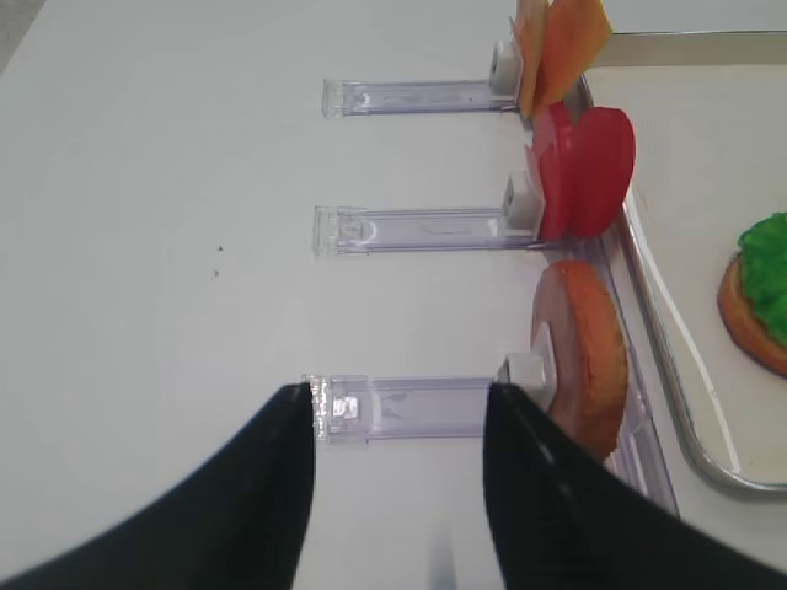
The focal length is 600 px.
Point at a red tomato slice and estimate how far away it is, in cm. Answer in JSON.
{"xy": [605, 148], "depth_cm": 33.6}
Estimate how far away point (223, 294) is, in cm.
37.7
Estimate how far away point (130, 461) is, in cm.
31.7
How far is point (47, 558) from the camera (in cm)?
29.0
